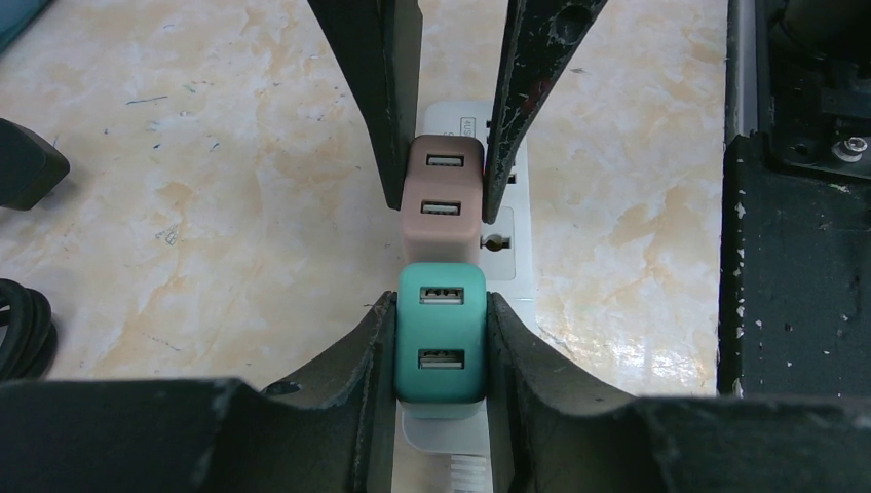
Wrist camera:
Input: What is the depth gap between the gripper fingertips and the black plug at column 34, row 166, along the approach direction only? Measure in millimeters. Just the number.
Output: 80
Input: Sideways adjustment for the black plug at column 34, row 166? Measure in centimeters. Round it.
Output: left by 19
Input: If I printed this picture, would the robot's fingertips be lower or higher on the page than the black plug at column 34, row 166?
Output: lower
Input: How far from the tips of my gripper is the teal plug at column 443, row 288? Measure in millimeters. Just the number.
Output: 25
